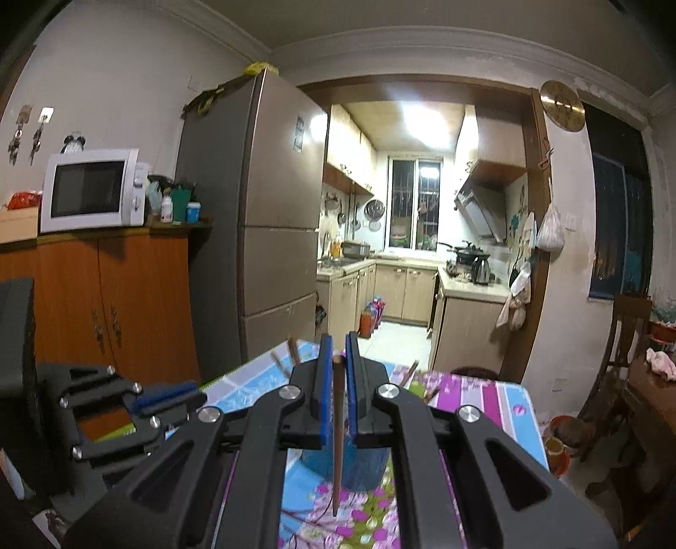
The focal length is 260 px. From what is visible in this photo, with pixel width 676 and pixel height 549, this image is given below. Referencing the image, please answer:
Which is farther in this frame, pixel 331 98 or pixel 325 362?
pixel 331 98

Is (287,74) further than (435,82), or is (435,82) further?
(287,74)

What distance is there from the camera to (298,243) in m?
1.25

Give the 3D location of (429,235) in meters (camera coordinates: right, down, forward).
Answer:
(1.260, -0.622, 3.454)

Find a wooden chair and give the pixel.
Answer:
(621, 338)

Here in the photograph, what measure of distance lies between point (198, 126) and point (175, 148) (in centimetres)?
20.3

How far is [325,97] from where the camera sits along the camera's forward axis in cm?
151.5

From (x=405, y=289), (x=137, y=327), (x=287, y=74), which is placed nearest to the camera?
(x=137, y=327)

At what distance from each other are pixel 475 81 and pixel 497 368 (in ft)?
6.27

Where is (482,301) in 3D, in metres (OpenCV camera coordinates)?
(0.930, 0.144, 1.507)

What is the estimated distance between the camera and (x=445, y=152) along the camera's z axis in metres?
3.04

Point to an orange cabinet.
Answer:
(114, 304)

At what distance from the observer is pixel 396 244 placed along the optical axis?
3616 millimetres

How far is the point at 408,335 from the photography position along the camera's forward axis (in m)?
2.82

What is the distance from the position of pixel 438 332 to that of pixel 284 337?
3.575 feet

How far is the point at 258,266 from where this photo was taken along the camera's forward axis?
100.5cm

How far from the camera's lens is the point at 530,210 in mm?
1255

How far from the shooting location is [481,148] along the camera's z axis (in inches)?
53.90

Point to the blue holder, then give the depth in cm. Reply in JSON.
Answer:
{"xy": [363, 469], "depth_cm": 28.7}

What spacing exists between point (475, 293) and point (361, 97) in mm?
1549

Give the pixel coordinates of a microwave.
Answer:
(91, 190)
